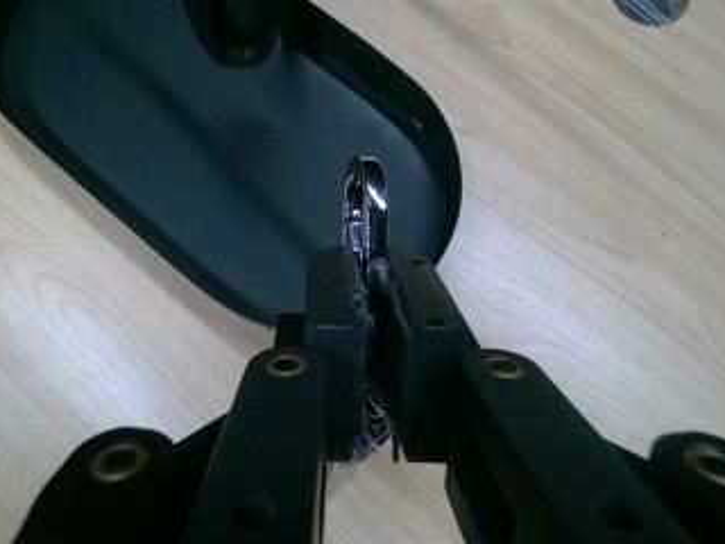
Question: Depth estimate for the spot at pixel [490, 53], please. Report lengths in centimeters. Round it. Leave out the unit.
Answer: 30

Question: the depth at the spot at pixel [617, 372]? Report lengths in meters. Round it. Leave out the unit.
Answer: 0.27

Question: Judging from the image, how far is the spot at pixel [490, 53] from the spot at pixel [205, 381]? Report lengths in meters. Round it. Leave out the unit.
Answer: 0.25

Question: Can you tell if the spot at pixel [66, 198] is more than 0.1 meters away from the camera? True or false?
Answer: true

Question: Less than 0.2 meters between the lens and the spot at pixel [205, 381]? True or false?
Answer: false

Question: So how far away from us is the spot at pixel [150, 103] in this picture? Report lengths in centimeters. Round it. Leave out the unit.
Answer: 28

